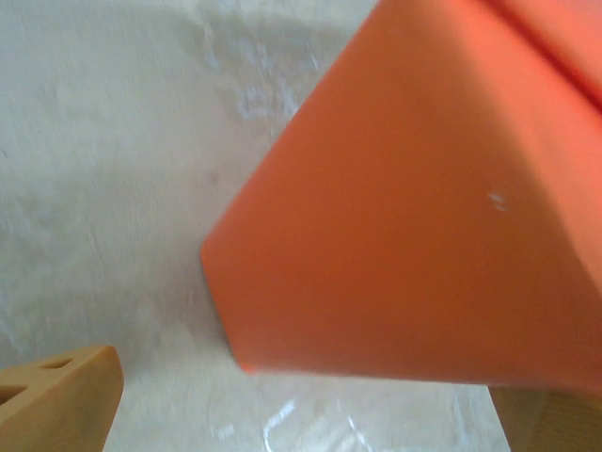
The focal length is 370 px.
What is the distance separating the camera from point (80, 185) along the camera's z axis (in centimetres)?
15.9

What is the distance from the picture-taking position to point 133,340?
0.503 ft

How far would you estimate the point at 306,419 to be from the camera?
0.586 ft

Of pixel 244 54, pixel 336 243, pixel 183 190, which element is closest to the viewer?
pixel 336 243

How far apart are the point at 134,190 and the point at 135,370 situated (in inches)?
3.09

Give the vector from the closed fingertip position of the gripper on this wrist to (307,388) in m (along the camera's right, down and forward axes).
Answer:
(0.004, 0.048, 0.089)

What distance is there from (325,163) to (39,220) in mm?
131

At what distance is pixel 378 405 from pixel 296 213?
151 millimetres

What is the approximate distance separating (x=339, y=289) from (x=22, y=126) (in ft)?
0.505

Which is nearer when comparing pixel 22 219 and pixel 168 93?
pixel 22 219

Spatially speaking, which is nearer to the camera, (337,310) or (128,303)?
(337,310)

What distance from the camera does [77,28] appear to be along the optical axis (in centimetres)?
17.5

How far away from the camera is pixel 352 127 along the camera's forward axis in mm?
73

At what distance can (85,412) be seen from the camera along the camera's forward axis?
8.0cm

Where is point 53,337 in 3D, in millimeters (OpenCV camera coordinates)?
(-95, 44, 141)

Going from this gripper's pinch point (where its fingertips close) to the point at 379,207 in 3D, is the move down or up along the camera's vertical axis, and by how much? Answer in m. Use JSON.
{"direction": "up", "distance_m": 0.037}

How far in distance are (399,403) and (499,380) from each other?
0.155 metres

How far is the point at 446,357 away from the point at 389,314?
13 mm

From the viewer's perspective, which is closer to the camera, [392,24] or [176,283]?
[392,24]

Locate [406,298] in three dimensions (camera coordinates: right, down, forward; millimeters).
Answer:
(22, 15, 72)

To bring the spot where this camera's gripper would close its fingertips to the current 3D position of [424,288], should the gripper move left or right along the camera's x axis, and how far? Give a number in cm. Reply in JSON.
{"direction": "right", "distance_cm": 2.3}

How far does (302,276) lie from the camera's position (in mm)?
101

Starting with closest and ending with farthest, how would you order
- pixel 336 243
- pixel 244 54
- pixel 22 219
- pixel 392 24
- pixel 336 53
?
pixel 392 24
pixel 336 243
pixel 22 219
pixel 244 54
pixel 336 53

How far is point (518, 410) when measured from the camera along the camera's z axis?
8.2cm

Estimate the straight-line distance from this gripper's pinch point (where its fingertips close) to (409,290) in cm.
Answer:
3.8

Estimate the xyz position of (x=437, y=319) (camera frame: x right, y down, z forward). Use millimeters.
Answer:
(26, 18, 68)

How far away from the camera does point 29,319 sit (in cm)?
13.9
